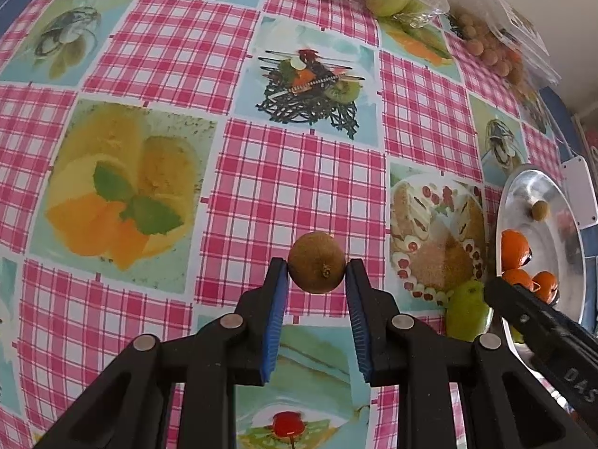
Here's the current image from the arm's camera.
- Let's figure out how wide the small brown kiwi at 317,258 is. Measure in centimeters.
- I'd say 2.3 cm.
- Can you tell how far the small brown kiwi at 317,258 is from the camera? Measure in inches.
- It's 4.5 in away.
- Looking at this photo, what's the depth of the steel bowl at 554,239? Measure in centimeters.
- 27.5 cm, roughly.
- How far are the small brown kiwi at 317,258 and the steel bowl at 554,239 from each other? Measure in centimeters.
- Just about 35.0 cm.
